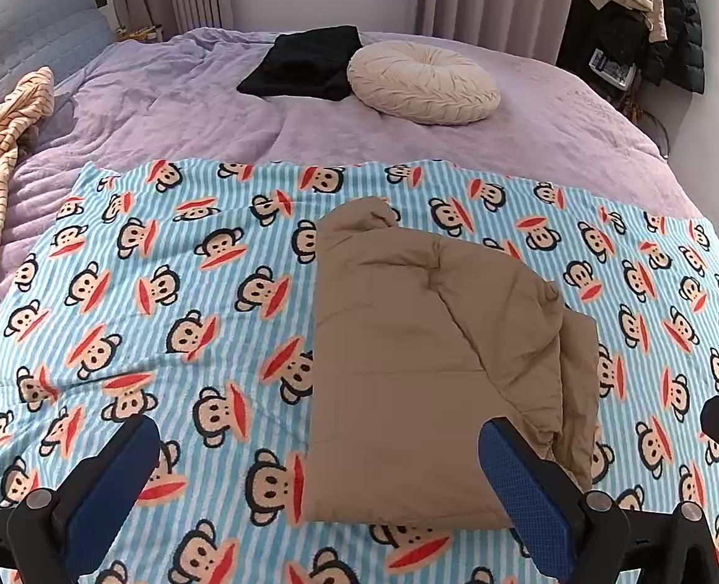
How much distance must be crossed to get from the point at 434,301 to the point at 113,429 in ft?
1.259

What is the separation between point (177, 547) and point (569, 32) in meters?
2.313

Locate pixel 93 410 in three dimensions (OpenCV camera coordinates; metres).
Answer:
(-0.323, 0.145, 0.369)

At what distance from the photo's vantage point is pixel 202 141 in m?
0.723

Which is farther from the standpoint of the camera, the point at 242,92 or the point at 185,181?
the point at 242,92

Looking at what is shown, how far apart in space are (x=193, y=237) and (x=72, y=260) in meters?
0.208

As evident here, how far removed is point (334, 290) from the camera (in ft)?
1.329

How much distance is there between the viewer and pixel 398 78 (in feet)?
2.399

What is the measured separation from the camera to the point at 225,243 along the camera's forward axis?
1.793ft

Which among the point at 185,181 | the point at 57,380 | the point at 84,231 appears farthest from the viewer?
the point at 185,181

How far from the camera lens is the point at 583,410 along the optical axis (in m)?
0.325

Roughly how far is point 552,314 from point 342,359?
0.211 metres

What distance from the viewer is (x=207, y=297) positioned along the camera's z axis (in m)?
0.483

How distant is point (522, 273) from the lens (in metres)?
0.363

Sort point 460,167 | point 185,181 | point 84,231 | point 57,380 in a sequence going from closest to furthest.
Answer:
1. point 57,380
2. point 84,231
3. point 185,181
4. point 460,167

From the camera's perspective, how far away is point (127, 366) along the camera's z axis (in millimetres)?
402

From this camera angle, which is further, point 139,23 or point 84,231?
point 139,23

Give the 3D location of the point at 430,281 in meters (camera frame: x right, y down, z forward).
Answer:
(0.073, -0.011, 0.393)

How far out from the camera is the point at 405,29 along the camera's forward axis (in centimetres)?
156.5

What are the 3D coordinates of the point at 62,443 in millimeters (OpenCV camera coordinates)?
(-348, 178, 326)

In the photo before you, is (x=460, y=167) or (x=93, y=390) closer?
(x=93, y=390)

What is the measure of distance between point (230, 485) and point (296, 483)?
0.069 meters

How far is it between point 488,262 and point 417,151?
1.353ft
